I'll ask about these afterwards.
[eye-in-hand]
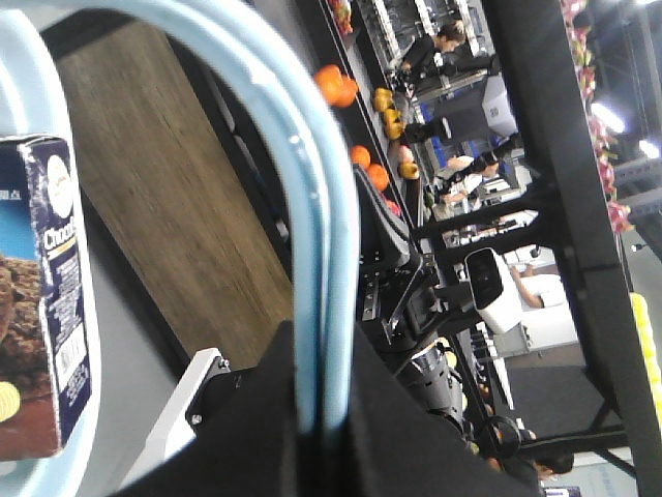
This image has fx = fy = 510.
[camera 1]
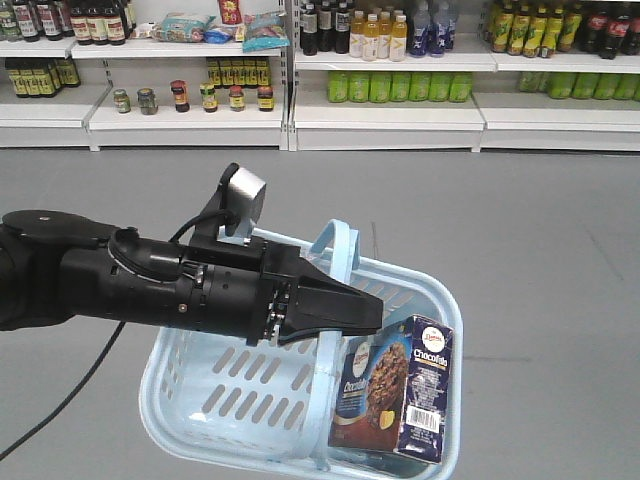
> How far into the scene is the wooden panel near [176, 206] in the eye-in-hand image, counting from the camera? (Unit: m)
1.28 m
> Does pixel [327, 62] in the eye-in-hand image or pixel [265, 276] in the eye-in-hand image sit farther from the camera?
pixel [327, 62] in the eye-in-hand image
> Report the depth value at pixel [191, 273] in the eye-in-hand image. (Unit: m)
1.36 m
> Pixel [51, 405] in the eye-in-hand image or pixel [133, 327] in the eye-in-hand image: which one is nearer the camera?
pixel [51, 405] in the eye-in-hand image
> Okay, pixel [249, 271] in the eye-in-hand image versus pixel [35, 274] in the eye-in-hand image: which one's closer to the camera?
pixel [35, 274] in the eye-in-hand image
